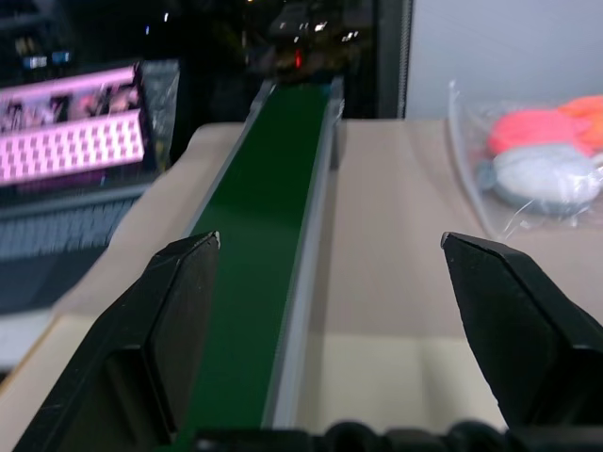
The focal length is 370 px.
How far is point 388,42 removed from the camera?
0.637m

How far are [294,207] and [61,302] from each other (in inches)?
8.38

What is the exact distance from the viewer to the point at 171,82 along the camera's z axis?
0.809 metres

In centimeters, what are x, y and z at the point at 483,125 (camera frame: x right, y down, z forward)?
(21.8, -12.0, 43.9)

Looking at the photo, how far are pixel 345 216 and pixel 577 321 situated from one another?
306 millimetres

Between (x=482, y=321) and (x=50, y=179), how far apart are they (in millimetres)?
658

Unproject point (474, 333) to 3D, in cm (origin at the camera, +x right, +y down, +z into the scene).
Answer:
(4.1, 2.5, 8.7)

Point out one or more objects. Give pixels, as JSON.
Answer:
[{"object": "green conveyor belt", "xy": [263, 208]}]

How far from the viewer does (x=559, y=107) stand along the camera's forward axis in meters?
0.423

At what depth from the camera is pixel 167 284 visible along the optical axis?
0.071m

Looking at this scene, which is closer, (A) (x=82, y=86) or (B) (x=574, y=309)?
(B) (x=574, y=309)

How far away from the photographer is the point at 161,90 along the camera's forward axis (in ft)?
2.674

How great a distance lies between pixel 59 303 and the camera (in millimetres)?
306

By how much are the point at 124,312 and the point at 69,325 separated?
0.894 ft

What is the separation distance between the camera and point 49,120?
580 millimetres

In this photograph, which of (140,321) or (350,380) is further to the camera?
(350,380)

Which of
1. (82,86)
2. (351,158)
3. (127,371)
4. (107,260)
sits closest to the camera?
(127,371)

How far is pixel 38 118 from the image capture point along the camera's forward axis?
579 millimetres
